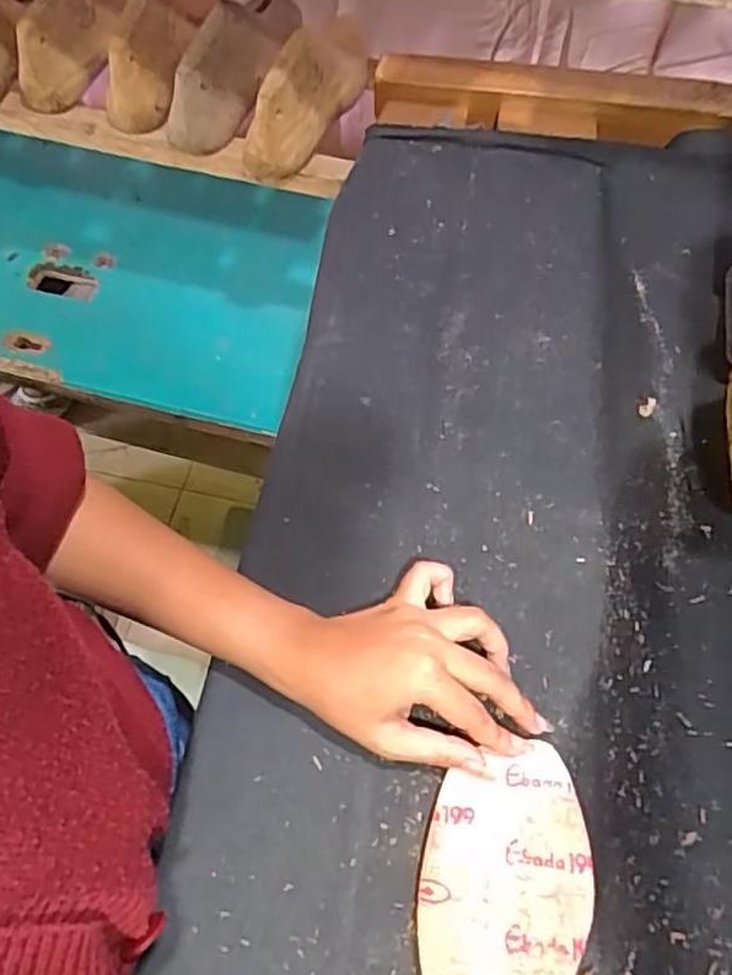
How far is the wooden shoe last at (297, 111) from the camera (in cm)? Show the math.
Endpoints: (352, 21), (256, 180)
Physical size ≈ 17.1 cm
Size in the image = sqrt((352 - 256)^2 + (180 - 21)^2) = 186 px
Focal length ≈ 720 px
Depth = focal length * physical size / size in the image = 720 * 17.1 / 186 = 66.2 cm
